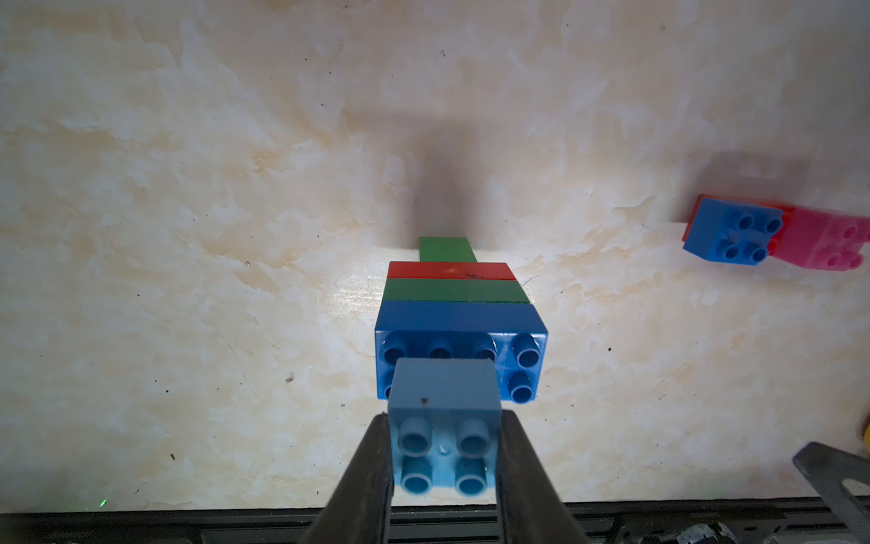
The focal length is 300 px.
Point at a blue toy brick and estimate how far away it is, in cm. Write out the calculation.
Position in the image: (496, 331)
Opposite edges: (375, 349), (543, 354)
Span in the image = sqrt((543 - 375)**2 + (354 - 349)**2) = 168 px
Actual span ~ 6.1 cm
Distance from the camera = focal length * actual span / span in the image = 300 * 6.1 / 168 = 10.9 cm
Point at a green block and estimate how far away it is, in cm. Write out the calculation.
Position in the image: (400, 289)
Opposite edges: (385, 289), (523, 291)
Span in the image = sqrt((523 - 385)**2 + (291 - 289)**2) = 138 px
Actual span ~ 6.2 cm
Distance from the camera = focal length * actual span / span in the image = 300 * 6.2 / 138 = 13.5 cm
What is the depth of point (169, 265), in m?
0.192
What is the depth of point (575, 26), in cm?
16.4
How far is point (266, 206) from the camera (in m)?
0.184
